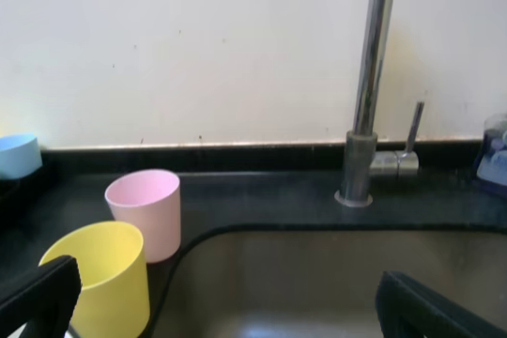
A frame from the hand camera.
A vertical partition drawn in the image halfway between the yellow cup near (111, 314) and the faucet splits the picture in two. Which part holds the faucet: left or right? Right
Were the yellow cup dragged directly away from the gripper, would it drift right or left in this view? Left
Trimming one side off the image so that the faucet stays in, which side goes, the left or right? Left
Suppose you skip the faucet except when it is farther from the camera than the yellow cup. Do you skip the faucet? No
